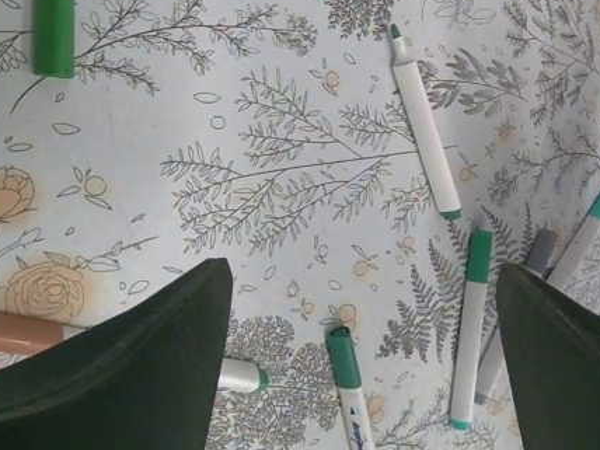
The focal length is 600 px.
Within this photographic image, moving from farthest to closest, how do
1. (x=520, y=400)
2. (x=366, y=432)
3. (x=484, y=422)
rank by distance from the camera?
(x=484, y=422) > (x=366, y=432) > (x=520, y=400)

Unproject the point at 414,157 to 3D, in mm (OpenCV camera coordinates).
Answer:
(63, -37, 322)

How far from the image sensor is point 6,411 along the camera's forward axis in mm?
66

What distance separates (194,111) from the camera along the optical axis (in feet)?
0.83

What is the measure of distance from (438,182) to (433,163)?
11mm

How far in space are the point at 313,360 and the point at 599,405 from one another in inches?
9.14

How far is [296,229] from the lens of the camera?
289 millimetres

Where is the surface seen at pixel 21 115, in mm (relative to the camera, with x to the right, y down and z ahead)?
(-96, -38, 221)

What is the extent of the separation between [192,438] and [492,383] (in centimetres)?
30.0

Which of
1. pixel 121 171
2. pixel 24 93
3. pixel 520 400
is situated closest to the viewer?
pixel 520 400

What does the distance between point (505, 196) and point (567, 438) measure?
0.29m

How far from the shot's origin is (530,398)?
11.6 cm

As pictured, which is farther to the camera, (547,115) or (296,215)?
(547,115)

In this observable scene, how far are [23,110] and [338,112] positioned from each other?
13.5 cm

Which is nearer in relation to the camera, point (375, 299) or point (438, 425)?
point (375, 299)

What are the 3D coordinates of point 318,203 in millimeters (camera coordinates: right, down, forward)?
(10, -10, 293)

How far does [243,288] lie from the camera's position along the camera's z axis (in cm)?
27.8

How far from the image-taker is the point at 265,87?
0.27 meters

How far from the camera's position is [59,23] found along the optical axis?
0.21 m

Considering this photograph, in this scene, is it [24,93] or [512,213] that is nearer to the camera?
[24,93]

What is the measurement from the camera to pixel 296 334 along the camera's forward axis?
29.7cm

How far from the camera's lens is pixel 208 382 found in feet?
0.43

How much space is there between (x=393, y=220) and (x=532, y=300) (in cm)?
20.7
